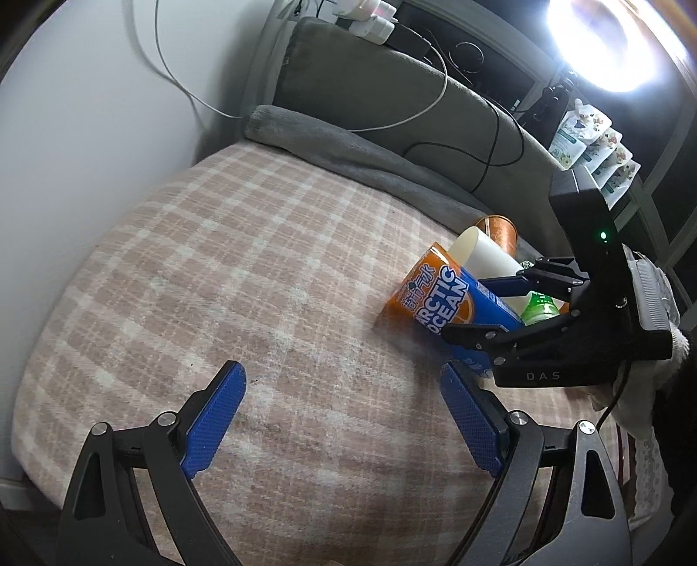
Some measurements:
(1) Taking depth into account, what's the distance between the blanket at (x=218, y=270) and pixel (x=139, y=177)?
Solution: About 17.4 cm apart.
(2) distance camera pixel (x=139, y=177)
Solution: It's 21.4 cm away.
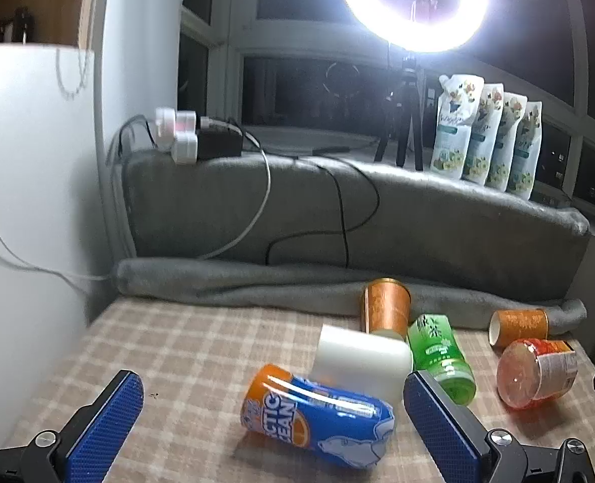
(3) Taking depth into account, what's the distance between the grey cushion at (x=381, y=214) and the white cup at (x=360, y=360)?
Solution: About 22.3 cm apart.
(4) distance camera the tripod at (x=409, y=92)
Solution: It's 45.2 cm away.
